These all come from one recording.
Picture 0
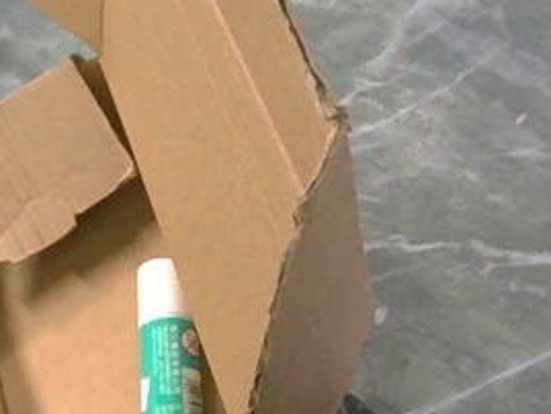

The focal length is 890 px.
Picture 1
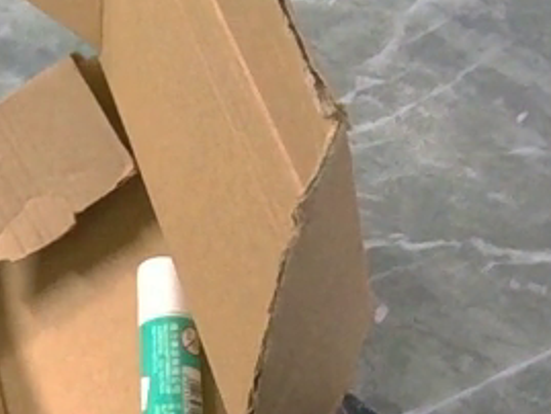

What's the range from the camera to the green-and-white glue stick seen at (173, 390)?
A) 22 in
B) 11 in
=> B
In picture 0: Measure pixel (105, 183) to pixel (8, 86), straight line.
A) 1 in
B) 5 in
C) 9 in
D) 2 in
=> B
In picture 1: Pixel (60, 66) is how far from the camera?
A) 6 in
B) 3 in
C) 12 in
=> C
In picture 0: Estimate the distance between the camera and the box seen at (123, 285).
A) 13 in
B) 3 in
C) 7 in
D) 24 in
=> A
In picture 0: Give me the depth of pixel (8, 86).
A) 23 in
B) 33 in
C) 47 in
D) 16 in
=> D
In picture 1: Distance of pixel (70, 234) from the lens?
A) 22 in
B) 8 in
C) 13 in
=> C
